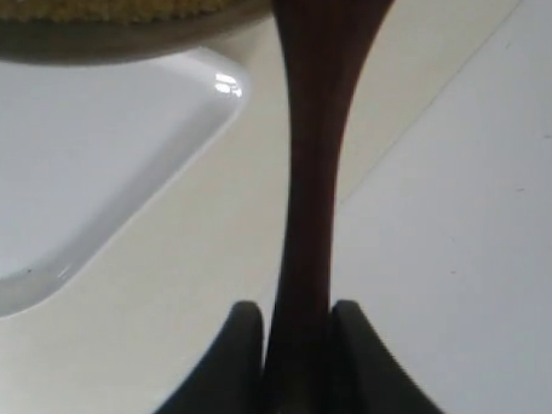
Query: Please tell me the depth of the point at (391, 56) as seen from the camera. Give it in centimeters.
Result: 39.0 centimeters
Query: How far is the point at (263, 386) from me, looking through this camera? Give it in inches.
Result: 4.3 inches
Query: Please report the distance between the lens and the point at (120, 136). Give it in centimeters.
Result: 27.9 centimeters
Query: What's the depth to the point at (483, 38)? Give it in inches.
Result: 18.4 inches
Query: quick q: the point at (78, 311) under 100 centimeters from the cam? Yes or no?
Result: yes
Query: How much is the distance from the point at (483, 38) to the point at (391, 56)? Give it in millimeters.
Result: 122 millimeters
